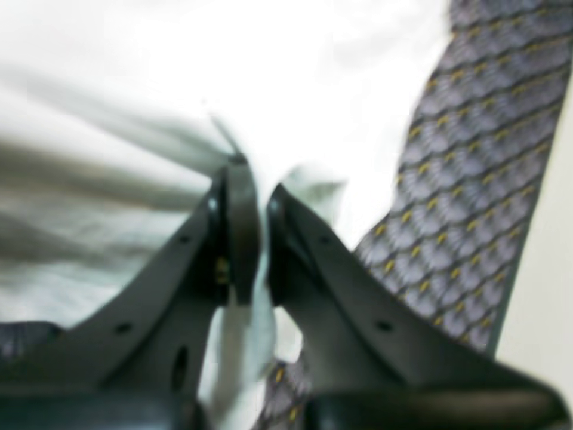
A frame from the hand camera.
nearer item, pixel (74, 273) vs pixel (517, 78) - pixel (74, 273)
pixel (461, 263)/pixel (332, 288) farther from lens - pixel (461, 263)
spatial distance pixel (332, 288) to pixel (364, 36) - 7 inches
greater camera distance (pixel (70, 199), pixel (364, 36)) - pixel (364, 36)
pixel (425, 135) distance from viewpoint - 10 inches
